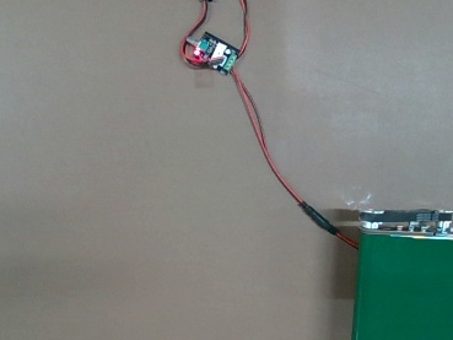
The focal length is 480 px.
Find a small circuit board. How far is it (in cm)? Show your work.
Location: (215, 52)
Opposite edges: (197, 44), (233, 62)
Apparent size = sqrt((233 - 197)^2 + (62 - 44)^2) = 40 px
Physical size: about 4.9 cm
Distance from the camera = focal length * physical size / apparent size = 480 * 4.9 / 40 = 58.8 cm
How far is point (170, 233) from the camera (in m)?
0.607
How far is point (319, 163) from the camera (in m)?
0.602
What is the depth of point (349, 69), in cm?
59.2
